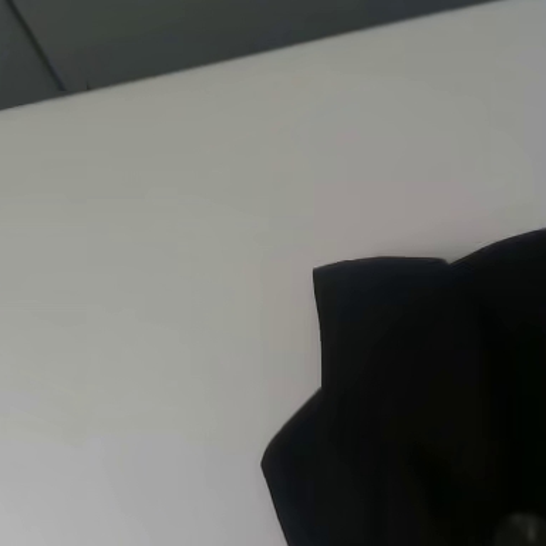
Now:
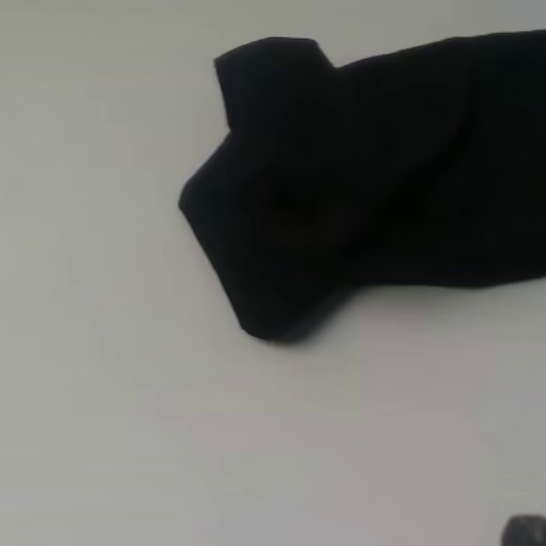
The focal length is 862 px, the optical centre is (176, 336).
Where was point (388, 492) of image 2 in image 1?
out of view
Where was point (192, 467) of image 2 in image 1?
out of view
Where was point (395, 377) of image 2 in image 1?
out of view
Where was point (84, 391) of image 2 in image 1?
out of view
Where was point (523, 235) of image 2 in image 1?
out of view
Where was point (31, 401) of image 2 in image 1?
out of view
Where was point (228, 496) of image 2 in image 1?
out of view
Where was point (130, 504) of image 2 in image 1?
out of view
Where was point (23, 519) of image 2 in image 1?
out of view
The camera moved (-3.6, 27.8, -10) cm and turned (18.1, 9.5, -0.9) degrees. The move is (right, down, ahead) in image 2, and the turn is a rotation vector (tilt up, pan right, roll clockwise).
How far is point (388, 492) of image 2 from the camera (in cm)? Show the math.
In image 1: out of view, so can't triangulate
Depth by eye ≈ 39.9 cm
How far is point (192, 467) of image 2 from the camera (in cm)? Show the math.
In image 1: out of view, so can't triangulate
Depth by eye ≈ 40.8 cm
